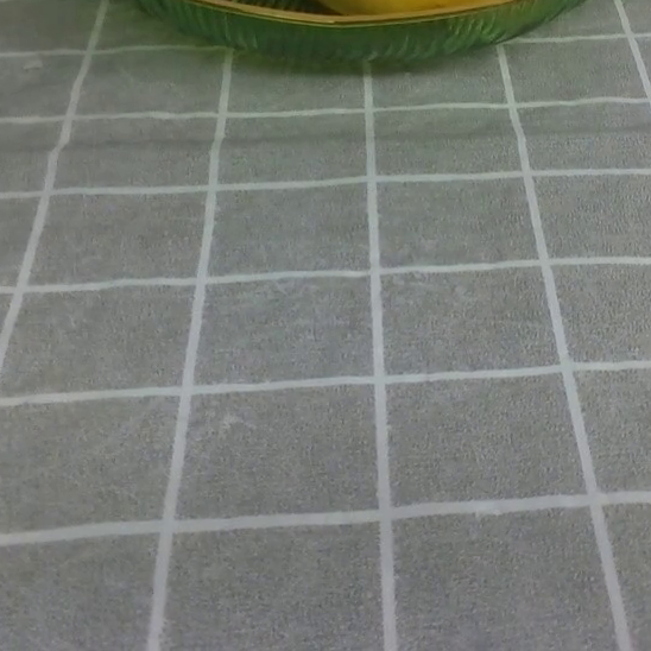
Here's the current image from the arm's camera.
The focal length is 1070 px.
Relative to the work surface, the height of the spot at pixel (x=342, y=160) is 0.0 in.
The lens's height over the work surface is 8.2 in.
